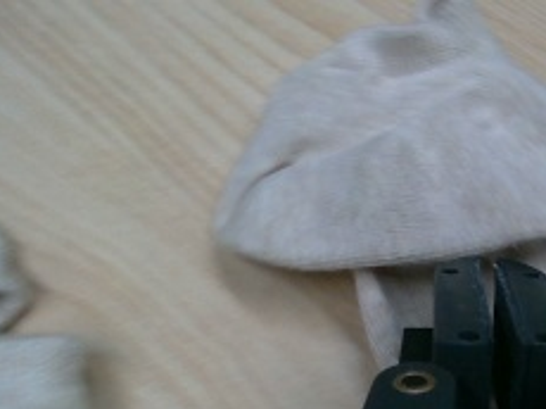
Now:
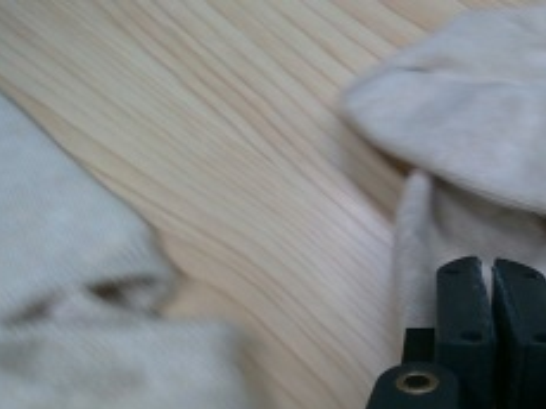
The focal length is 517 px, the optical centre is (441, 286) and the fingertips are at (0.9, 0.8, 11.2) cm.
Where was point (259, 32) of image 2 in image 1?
[142, 35]
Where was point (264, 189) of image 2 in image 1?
[138, 196]
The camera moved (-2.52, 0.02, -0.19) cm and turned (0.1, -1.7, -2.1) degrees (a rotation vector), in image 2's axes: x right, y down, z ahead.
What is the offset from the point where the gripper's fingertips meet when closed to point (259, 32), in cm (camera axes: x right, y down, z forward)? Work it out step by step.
Same point in image 1: (142, 35)
Lens distortion: small
Corrected for the turn = (142, 35) rotated by (-0.1, 1.7, 2.1) degrees = (172, 30)
Disparity in x = 172 - 259 = -87 px
Pixels from centre = 172 - 441 = -269 px
Depth = (focal length · move right - pixels from centre · move ahead) / disparity = (517 · (-2.52) - (-269) · (-0.19)) / (-87) = (-1302.84 - 51.11) / (-87) = -1353.95 / (-87) = 15.6 cm
Right of the camera = (x - centre x) · depth / focal length = (259 - 441) · 15.6 / 517 = -5.5 cm
Down from the camera = (y - centre y) · depth / focal length = (32 - 286) · 15.6 / 517 = -7.7 cm
From the fingertips = (right, down, depth) - fingertips = (-5.5, -7.7, 15.6) - (0.9, 0.8, 11.2) = (-6.4, -8.5, 4.4) cm
Between the fingers? no
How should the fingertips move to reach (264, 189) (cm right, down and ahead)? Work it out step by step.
Same point in image 1: (138, 196)
Lens distortion: small
Corrected for the turn = (138, 196) rotated by (-0.1, 1.7, 2.1) degrees = (162, 188)
Disparity in x = 162 - 264 = -102 px
Pixels from centre = 162 - 441 = -279 px
Depth = (focal length · move right - pixels from centre · move ahead) / disparity = (517 · (-2.52) - (-279) · (-0.19)) / (-102) = (-1302.84 - 53.01) / (-102) = -1355.85 / (-102) = 13.3 cm
Right of the camera = (x - centre x) · depth / focal length = (264 - 441) · 13.3 / 517 = -4.6 cm
Down from the camera = (y - centre y) · depth / focal length = (189 - 286) · 13.3 / 517 = -2.5 cm
From the fingertips = (right, down, depth) - fingertips = (-4.6, -2.5, 13.3) - (0.9, 0.8, 11.2) = (-5.5, -3.3, 2.1) cm
Between the fingers? no
